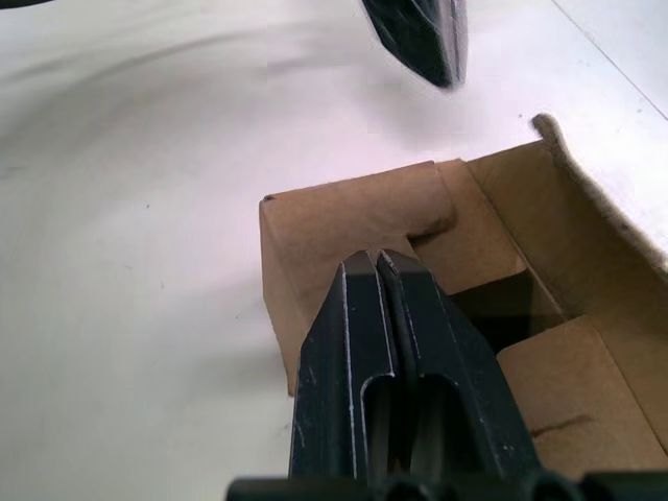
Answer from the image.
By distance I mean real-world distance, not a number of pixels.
Measured point to point, point (399, 336) and point (121, 203) are 14.5cm apart.
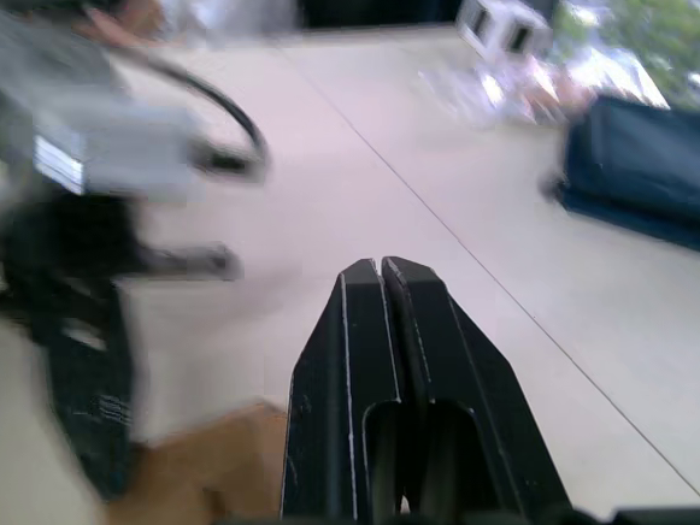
Measured point to point, point (90, 347) and point (140, 119) are 8.0cm apart.
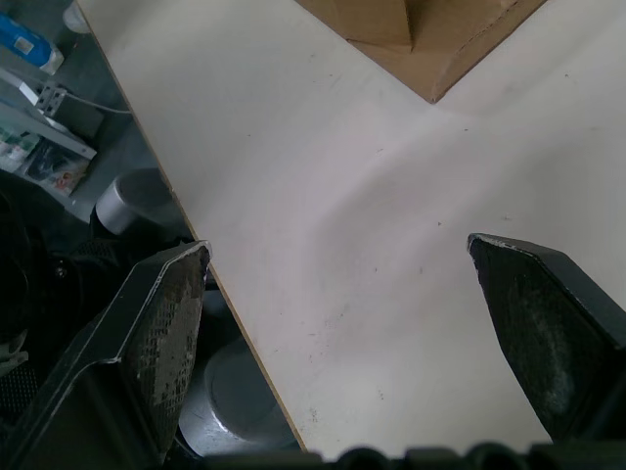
Measured point to point, point (198, 139) and point (199, 51) are 7.0cm apart.
